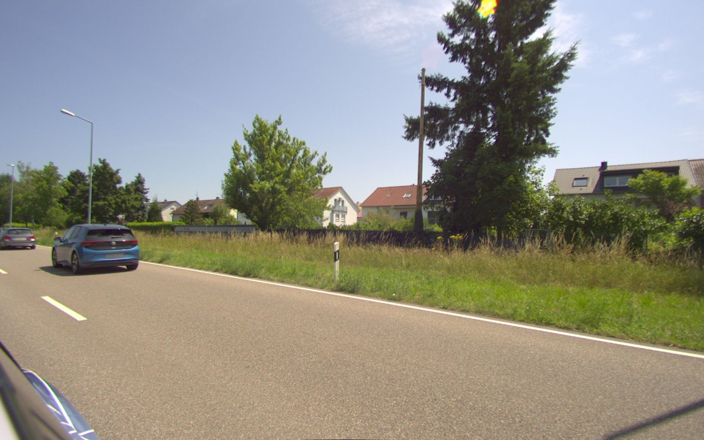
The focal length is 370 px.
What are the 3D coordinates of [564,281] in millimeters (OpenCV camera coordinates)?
(5273, 1481, 8861)

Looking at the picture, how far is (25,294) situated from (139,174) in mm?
75867

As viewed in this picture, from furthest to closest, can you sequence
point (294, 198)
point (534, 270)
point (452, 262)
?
point (294, 198) > point (452, 262) > point (534, 270)

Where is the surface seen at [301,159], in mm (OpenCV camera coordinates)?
(-3736, -4806, 30413)

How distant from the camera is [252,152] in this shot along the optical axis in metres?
32.4

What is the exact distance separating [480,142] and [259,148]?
1799cm

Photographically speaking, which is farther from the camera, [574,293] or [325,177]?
[325,177]

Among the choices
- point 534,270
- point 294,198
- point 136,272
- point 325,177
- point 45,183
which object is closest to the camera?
point 534,270

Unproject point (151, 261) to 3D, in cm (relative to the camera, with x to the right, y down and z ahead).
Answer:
(-593, 128, 1111)

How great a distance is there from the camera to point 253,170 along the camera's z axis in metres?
34.8

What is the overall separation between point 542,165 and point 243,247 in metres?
15.3

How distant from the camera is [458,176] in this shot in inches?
767

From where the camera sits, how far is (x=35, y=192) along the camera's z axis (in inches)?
2720

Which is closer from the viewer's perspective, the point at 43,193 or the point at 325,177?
the point at 325,177

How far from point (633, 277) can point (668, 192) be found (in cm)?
3283

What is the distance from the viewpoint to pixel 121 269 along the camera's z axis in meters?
10.5

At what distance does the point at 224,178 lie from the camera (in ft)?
109

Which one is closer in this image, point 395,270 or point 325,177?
point 395,270

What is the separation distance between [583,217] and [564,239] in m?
1.12

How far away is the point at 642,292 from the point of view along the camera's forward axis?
23.9ft

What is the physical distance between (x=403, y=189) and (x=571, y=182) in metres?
24.3

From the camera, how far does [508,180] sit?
18292 millimetres

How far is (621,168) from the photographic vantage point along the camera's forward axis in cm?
4293
